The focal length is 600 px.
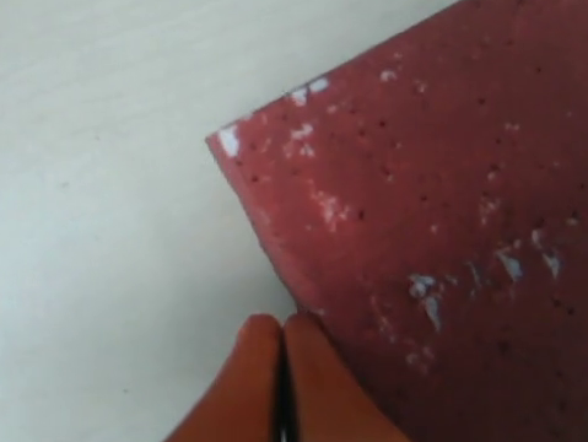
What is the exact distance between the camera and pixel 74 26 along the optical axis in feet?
0.468

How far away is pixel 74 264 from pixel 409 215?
8.1 centimetres

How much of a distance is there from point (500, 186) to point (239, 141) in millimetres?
50

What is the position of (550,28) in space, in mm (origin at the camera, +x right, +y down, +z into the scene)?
(50, -37, 119)

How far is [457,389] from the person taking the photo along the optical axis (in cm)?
11.3

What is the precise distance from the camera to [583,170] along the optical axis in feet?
0.387

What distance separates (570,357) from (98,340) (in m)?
0.102

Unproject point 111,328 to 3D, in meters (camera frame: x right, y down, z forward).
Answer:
(-0.044, 0.026, 0.145)

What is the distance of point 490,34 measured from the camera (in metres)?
0.117

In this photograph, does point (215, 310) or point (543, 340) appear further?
point (215, 310)

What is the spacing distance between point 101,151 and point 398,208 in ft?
0.243

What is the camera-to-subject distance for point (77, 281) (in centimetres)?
14.4

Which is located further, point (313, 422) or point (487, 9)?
point (487, 9)

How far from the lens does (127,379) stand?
0.480ft

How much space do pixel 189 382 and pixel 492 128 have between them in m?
0.092

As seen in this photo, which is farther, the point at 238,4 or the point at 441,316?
the point at 238,4

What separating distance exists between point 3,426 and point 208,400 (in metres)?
0.082

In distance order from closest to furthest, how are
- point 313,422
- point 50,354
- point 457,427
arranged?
1. point 313,422
2. point 457,427
3. point 50,354

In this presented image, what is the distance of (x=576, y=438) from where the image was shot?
0.377 ft

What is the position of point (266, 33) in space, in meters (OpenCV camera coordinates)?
(-0.007, -0.047, 0.152)

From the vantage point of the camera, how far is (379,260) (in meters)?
0.112

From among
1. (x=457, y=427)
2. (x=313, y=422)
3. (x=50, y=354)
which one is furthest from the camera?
(x=50, y=354)

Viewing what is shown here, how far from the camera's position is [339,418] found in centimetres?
8.1
